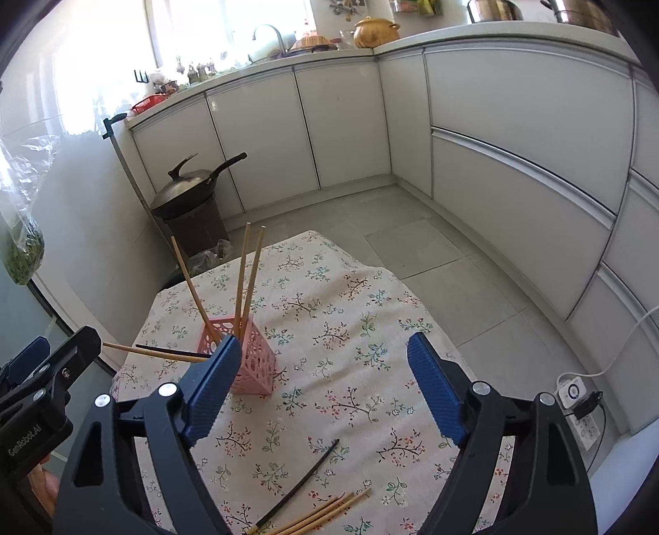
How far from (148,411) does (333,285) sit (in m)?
0.399

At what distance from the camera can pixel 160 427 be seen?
5.2 cm

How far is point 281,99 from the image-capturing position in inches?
36.30

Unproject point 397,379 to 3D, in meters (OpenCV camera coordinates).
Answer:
(0.095, 0.141, 0.304)

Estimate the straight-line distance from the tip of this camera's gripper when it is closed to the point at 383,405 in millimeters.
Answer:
213

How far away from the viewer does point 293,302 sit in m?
0.432

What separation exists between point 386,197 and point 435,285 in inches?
25.95

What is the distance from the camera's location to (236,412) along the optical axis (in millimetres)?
305

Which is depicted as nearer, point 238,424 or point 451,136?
point 238,424

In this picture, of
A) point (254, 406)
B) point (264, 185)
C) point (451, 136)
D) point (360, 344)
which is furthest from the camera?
point (264, 185)

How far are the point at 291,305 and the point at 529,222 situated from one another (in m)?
0.637

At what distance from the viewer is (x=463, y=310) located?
658mm

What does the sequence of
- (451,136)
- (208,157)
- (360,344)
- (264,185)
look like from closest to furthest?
(360,344) < (451,136) < (208,157) < (264,185)

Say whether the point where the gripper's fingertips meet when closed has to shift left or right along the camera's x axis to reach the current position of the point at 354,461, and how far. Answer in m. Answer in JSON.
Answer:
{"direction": "right", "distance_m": 0.033}

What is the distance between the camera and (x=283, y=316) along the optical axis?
418 millimetres

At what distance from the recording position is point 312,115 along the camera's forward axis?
1001 millimetres

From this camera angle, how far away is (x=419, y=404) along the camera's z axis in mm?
270

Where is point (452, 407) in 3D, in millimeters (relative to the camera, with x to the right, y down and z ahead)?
(39, 42, 63)

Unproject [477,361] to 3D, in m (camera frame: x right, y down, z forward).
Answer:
(0.383, 0.227, 0.530)

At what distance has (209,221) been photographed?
3.109 ft

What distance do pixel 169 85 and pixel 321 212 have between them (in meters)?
1.346

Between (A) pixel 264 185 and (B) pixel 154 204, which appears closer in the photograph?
(B) pixel 154 204

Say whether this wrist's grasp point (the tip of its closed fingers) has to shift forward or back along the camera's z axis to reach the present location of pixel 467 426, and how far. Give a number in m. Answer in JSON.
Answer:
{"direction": "back", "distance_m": 0.076}

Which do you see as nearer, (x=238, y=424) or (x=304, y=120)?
(x=238, y=424)

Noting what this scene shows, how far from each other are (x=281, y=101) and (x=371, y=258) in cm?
79.4

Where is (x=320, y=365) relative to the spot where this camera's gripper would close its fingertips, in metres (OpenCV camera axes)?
(-0.008, 0.096, 0.215)

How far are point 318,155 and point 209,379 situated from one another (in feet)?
3.992
